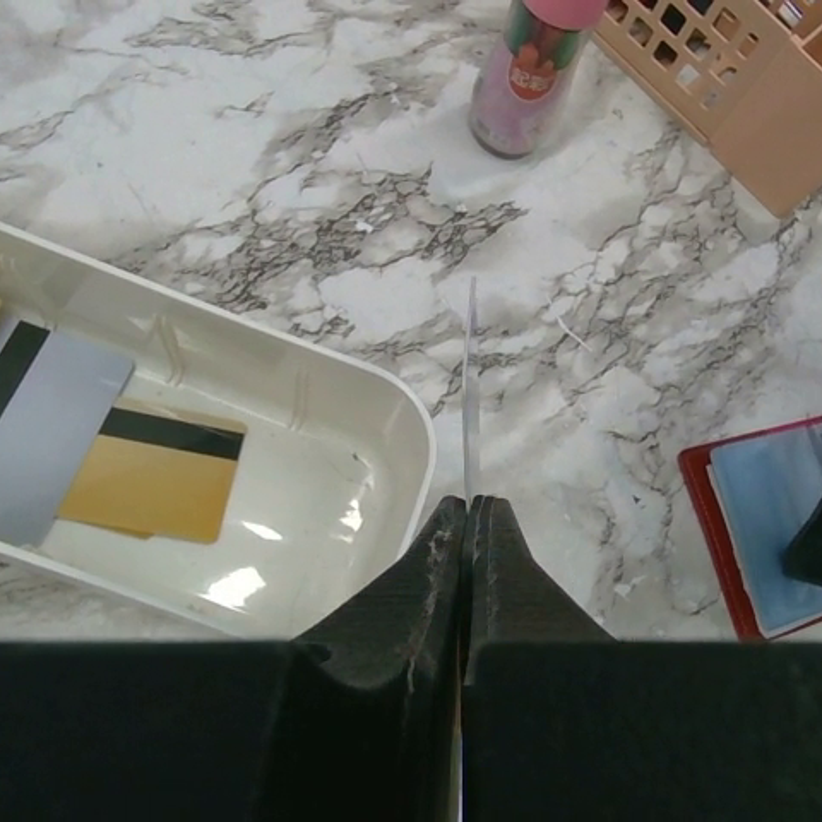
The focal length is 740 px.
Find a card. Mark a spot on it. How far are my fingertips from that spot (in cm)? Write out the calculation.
Where the fingertips would meet: pixel (476, 514), depth ≈ 14.9 cm
Card: pixel (160, 466), depth ≈ 30.8 cm
Ahead = object depth − fingertip depth = 30.8 − 14.9 = 15.9 cm
Right of the fingertips ≈ -14.0 cm
Down from the fingertips ≈ 0.1 cm
Distance = √(ahead² + right² + down²) = √(15.9² + (-14.0)² + 0.1²) = 21.2 cm
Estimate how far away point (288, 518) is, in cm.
32.0
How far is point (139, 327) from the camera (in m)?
0.290
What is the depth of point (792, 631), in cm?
37.2
